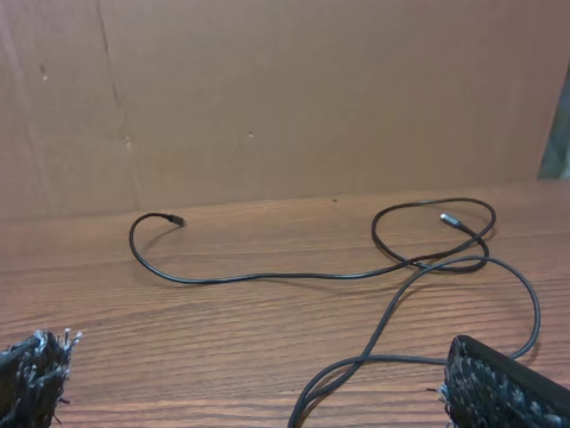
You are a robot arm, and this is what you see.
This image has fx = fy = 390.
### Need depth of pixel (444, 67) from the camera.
58.3 cm.

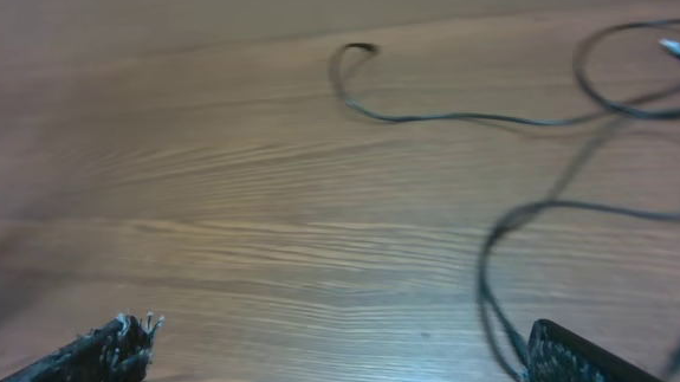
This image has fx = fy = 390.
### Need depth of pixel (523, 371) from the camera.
29.6 cm.

